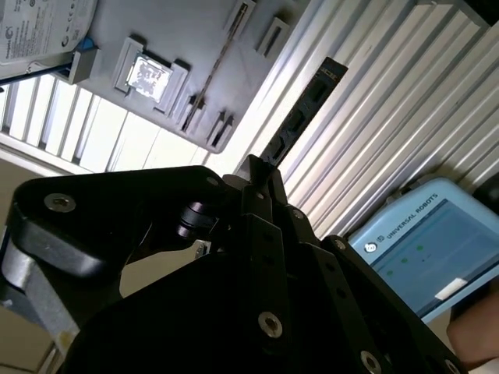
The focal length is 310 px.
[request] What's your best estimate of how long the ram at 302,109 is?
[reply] 5 cm
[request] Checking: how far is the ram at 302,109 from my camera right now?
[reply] 14 cm
